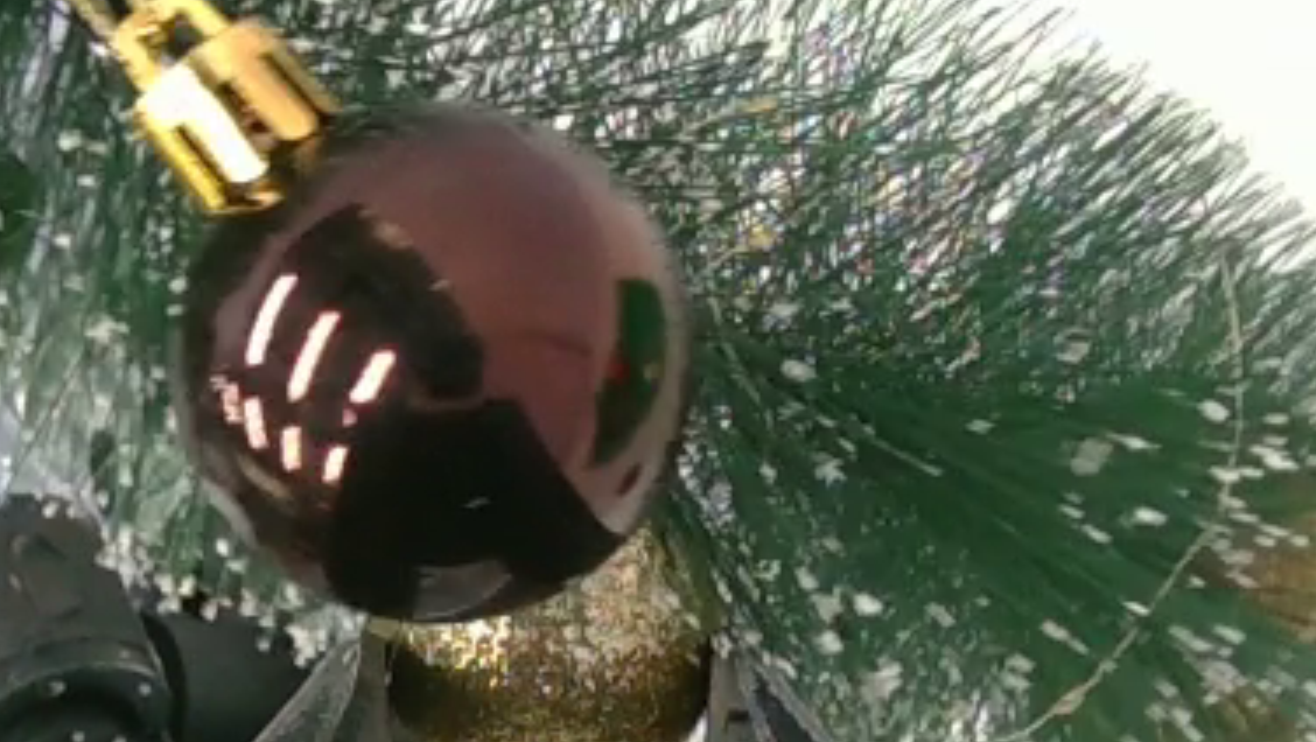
<question>Does the dark red bauble at (435, 351) have a width larger than 16 mm? Yes or no?</question>
<answer>yes</answer>
<question>How do the gold glitter ball at (561, 701) and the dark red bauble at (435, 351) compare, which is closer to the camera? Answer in a sentence.</question>
<answer>From the camera's viewpoint, the closer of the gold glitter ball at (561, 701) and the dark red bauble at (435, 351) is the dark red bauble.</answer>
